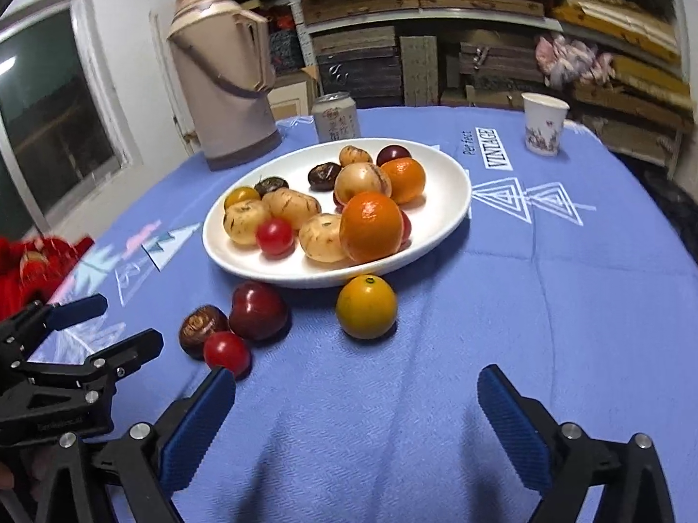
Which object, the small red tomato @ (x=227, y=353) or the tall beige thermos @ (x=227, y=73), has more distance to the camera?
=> tall beige thermos
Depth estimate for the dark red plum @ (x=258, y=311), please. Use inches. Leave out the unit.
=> 7.1
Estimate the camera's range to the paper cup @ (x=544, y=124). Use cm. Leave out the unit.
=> 31.0
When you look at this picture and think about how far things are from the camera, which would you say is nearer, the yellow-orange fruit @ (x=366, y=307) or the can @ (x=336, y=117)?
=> yellow-orange fruit
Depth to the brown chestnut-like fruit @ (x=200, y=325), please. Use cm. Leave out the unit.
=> 19.4
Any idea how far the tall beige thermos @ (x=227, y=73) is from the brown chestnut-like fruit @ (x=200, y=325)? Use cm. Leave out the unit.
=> 43.3
